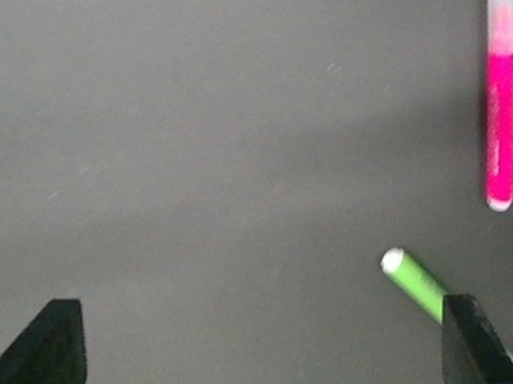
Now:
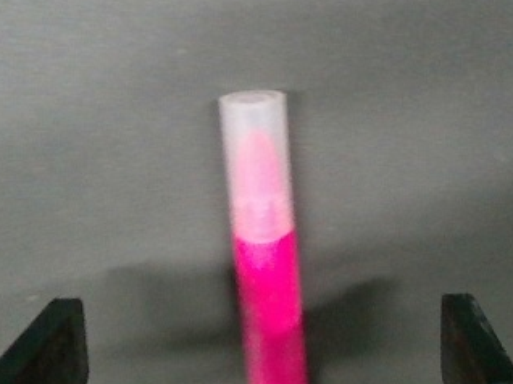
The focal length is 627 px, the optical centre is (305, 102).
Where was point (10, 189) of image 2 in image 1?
[389, 34]
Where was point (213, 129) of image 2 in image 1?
[485, 4]
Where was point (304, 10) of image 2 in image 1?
out of view
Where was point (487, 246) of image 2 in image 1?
out of view
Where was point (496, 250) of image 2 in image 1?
out of view
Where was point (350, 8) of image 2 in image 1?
out of view
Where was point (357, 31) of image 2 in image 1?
out of view
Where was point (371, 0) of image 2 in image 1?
out of view
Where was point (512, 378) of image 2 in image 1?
on the gripper
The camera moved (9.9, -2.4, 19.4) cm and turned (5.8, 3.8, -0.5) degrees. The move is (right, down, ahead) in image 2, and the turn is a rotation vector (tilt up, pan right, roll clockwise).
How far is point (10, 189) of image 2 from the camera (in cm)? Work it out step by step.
Same point in image 1: (389, 34)
Lens distortion: small
Corrected for the turn = (389, 34) rotated by (-5.8, -3.8, 0.5) degrees = (347, 99)
Disparity in x = 347 − 10 = 337 px
Pixels from centre = 347 − 305 = 42 px
Depth = (focal length × move right − pixels from centre × move ahead) / disparity = (627 × 9.9 − 42 × 19.4) / 337 = (6207.3 − 814.8) / 337 = 5392.5 / 337 = 16.0 cm
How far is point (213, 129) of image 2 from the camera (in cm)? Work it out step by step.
Same point in image 1: (485, 4)
Lens distortion: small
Corrected for the turn = (485, 4) rotated by (-5.8, -3.8, 0.5) degrees = (440, 71)
Disparity in x = 440 − 213 = 227 px
Pixels from centre = 440 − 305 = 135 px
Depth = (focal length × move right − pixels from centre × move ahead) / disparity = (627 × 9.9 − 135 × 19.4) / 227 = (6207.3 − 2619) / 227 = 3588.3 / 227 = 15.8 cm
